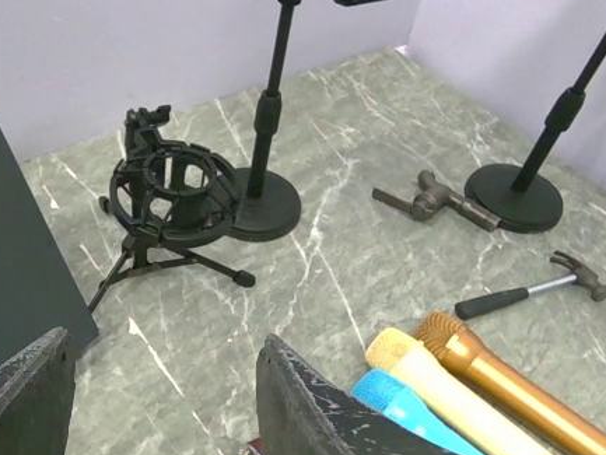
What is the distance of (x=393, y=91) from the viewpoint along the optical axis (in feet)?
3.01

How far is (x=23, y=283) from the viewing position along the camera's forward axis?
0.43m

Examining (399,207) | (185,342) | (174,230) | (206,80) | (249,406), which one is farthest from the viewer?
(206,80)

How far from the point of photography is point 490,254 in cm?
70.8

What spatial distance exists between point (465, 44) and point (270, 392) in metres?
0.92

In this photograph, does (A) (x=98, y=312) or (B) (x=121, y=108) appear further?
(B) (x=121, y=108)

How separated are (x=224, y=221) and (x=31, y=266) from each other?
0.16m

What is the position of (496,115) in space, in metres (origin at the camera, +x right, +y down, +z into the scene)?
(0.260, -0.153, 0.912)

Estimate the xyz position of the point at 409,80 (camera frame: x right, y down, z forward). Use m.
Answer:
(0.149, -0.213, 0.944)

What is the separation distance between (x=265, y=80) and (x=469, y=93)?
31.6cm

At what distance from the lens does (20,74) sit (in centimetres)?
63.1

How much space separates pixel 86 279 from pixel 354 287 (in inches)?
10.82

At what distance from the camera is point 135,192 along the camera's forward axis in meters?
0.42

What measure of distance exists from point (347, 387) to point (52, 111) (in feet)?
1.50

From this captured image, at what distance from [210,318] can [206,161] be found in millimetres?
194

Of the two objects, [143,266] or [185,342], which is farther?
[143,266]

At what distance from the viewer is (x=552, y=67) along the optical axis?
874 millimetres

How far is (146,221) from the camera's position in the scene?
0.41 meters

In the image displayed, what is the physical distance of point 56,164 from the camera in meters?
0.69

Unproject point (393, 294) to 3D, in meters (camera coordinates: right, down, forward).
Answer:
(0.089, 0.070, 0.640)

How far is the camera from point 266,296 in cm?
60.9

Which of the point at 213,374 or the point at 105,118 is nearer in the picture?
the point at 213,374

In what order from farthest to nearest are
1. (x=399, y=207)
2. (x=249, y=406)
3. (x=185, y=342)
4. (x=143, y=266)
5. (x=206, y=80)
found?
(x=206, y=80), (x=399, y=207), (x=143, y=266), (x=185, y=342), (x=249, y=406)
